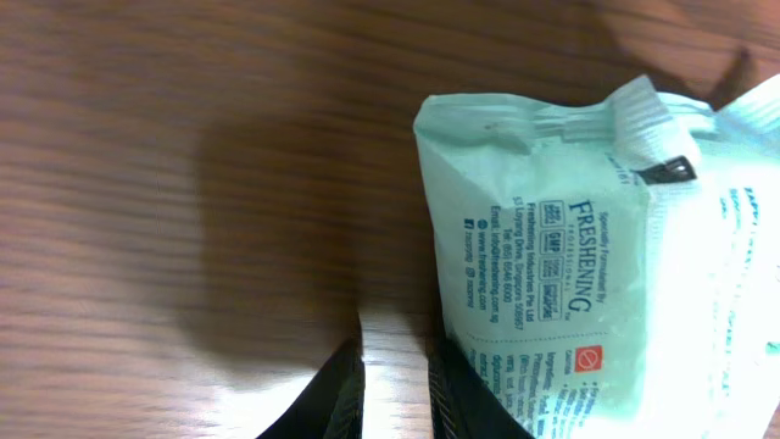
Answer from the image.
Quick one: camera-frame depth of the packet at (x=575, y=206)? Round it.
8 cm
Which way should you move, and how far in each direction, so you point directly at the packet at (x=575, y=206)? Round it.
4 cm right, 4 cm up
